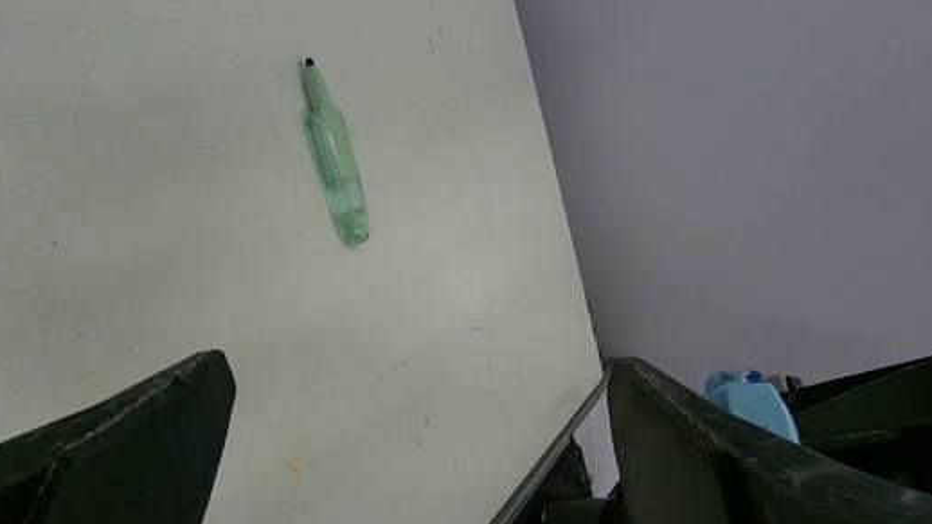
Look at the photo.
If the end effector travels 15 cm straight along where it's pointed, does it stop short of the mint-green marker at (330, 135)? yes
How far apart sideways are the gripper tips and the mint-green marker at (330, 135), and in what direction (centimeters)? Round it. Maybe 6 cm left.
